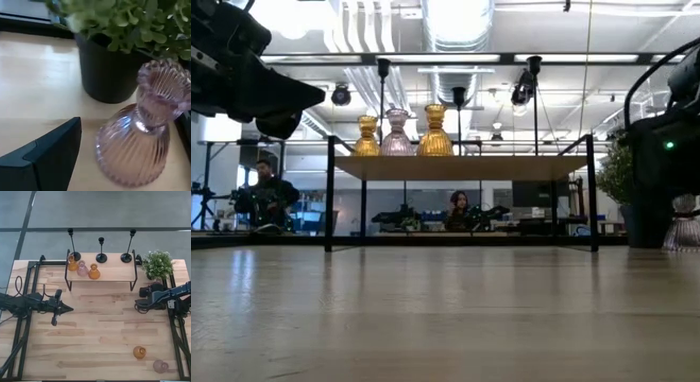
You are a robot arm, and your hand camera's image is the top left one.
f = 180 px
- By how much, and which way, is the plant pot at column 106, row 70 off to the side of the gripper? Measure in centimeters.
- 2.4 cm left
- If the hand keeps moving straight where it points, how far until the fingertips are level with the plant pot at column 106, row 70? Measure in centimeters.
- Roughly 6.6 cm
